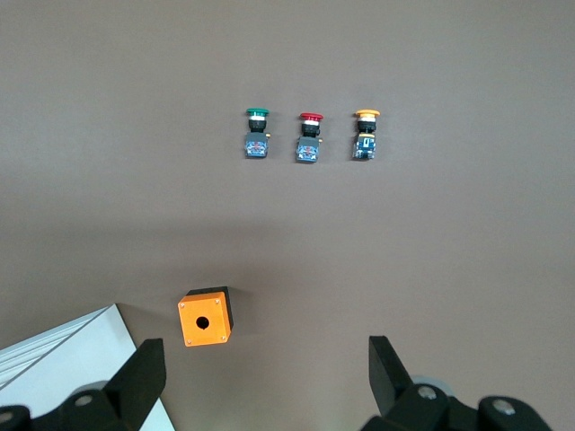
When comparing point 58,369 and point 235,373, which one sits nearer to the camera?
point 58,369

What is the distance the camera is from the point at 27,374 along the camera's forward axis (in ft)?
1.349

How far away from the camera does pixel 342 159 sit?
59.8 centimetres

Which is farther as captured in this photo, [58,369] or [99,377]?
[99,377]

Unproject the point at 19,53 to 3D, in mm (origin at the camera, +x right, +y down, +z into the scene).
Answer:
(-458, -277, 585)

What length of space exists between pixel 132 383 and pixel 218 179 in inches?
19.99

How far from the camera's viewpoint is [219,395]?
0.663m

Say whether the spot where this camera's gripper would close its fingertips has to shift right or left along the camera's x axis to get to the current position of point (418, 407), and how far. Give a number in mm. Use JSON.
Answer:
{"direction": "right", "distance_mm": 47}

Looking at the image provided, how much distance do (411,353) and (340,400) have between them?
163mm

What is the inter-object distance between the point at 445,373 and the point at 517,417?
0.650 meters

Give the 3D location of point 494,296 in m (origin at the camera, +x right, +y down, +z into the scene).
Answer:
(0.371, 0.145, 0.625)

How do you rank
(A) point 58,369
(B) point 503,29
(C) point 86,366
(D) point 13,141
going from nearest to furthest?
(A) point 58,369
(C) point 86,366
(B) point 503,29
(D) point 13,141

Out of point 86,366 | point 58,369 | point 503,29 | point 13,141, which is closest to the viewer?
point 58,369

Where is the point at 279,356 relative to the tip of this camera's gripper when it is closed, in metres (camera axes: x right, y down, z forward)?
(-0.007, 0.201, 0.485)

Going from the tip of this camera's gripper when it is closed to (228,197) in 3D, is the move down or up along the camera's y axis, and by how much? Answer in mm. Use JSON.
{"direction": "up", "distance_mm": 95}

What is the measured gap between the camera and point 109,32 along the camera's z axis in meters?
0.577

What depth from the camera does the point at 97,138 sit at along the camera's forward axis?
0.602m

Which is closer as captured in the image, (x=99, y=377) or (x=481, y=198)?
(x=99, y=377)

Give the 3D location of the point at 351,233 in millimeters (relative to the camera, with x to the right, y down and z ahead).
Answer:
(110, 30, 615)

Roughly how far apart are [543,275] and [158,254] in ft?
2.272

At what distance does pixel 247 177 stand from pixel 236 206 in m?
0.054

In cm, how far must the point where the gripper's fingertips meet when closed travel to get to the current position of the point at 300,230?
45.5

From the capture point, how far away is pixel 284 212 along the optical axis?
24.12 inches

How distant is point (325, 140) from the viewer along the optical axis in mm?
595

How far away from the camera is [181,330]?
2.118 ft

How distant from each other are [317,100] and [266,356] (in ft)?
1.546

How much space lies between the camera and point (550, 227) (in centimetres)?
60.5
